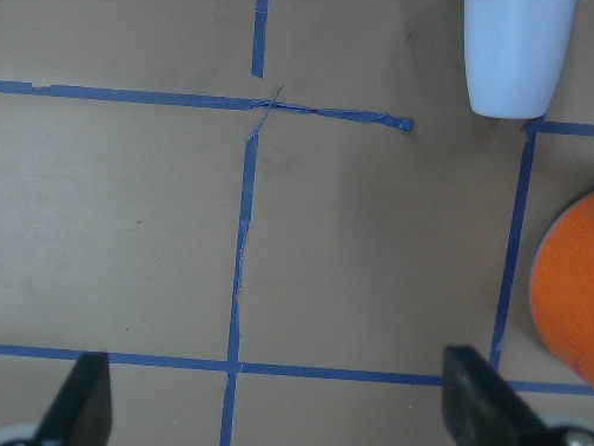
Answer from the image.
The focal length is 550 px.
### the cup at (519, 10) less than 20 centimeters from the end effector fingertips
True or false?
False.

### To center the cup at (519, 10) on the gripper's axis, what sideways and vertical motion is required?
Right by 19.1 centimeters, then up by 14.3 centimeters.

